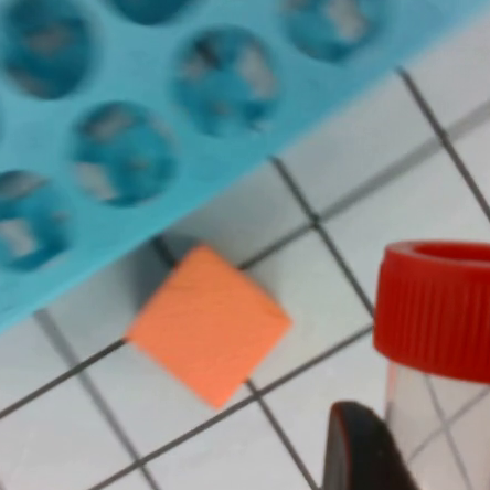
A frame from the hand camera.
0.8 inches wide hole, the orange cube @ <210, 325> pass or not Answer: no
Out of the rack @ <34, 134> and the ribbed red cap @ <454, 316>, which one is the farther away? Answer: the rack
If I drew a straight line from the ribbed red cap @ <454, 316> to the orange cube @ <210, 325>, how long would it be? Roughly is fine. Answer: 4 inches
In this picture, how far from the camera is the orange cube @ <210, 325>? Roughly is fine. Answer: 7 inches
